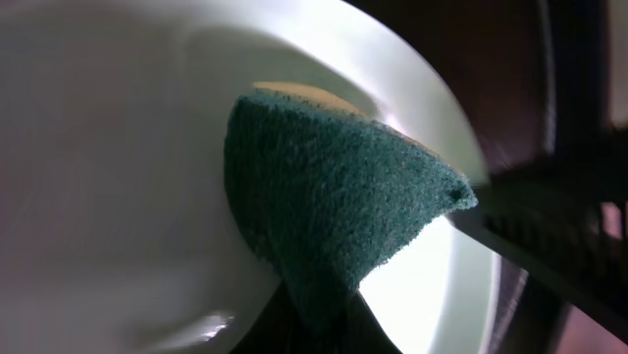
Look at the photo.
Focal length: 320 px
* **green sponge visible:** true
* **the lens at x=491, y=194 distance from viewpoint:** not in view
